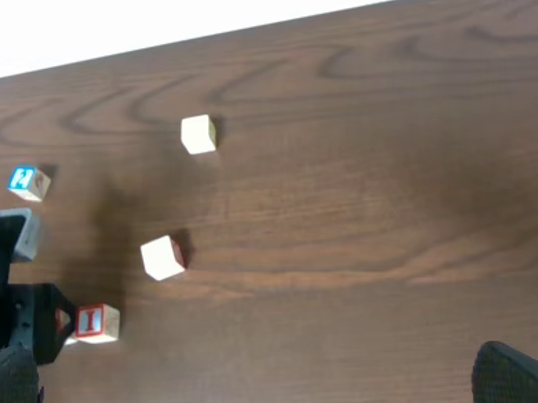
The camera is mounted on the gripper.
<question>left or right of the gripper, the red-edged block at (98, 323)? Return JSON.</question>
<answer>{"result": "left"}</answer>
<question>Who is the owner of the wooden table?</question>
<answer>The photo does not show that.</answer>
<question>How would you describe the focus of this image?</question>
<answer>The image is slightly soft, although the main shapes remain easy to distinguish.</answer>
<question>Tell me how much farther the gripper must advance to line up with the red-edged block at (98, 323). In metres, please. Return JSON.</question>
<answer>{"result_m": 0.264}</answer>
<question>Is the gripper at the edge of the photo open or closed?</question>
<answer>It appears to be open.</answer>
